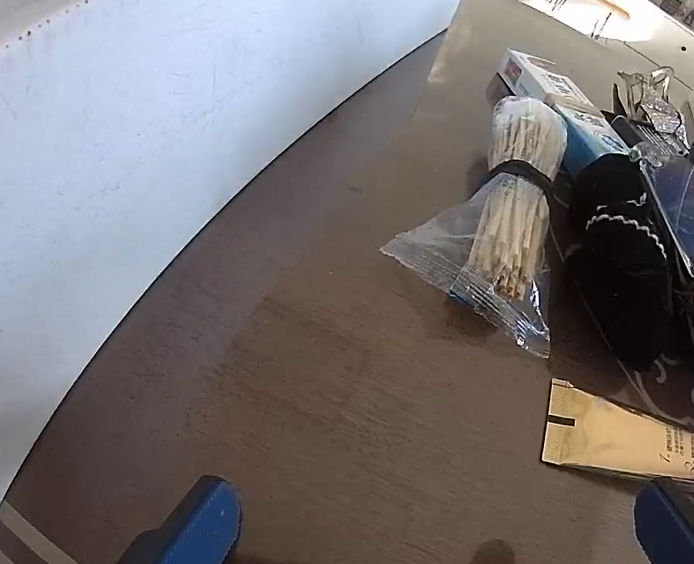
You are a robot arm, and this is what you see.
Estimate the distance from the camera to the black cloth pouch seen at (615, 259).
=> about 16 centimeters
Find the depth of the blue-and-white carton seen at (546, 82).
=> about 26 centimeters
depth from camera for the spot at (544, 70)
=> about 28 centimeters
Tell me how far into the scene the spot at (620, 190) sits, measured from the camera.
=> about 16 centimeters
